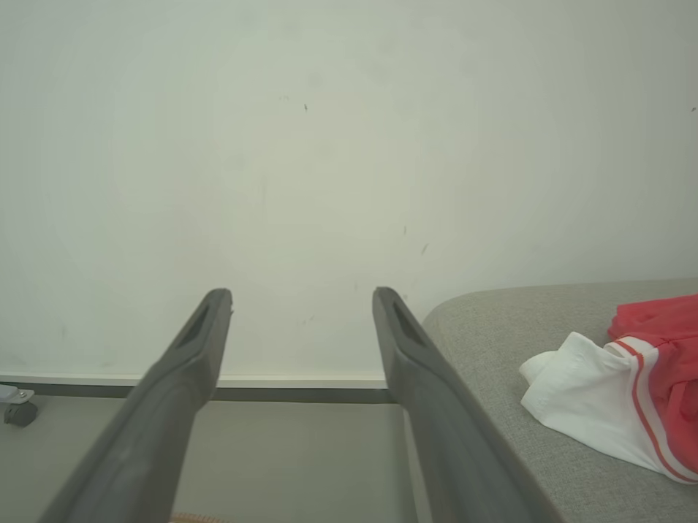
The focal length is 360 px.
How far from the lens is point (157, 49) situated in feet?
1.754

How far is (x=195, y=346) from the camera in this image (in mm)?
82

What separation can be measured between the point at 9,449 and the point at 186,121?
2.614 feet

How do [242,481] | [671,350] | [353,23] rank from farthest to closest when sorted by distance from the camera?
[242,481]
[353,23]
[671,350]

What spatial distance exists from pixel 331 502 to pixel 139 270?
0.558 meters

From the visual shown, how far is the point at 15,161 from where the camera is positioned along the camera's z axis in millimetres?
606

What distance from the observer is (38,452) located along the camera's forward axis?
2.144 feet

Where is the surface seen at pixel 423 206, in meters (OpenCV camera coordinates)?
(0.119, -0.089, 0.600)

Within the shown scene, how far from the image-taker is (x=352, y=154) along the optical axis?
0.578 m

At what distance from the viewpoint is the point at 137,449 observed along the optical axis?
0.056 m

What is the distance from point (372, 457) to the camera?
639mm

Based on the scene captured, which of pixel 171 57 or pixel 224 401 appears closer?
pixel 171 57

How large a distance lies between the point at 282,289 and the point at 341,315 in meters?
0.124

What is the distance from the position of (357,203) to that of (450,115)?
0.604 feet

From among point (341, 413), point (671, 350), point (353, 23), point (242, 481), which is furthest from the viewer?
point (341, 413)

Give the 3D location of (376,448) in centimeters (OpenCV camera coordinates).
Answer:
(5.2, 35.3, 65.6)

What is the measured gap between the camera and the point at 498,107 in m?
0.543

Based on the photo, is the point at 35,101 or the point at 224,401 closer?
the point at 35,101

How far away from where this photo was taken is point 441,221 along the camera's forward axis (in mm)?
607

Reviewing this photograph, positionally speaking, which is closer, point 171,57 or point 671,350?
point 671,350

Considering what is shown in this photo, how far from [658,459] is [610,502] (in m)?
0.044

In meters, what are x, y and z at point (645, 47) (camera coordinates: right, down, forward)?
(0.386, -0.279, 0.501)

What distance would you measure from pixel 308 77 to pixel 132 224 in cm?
41.1
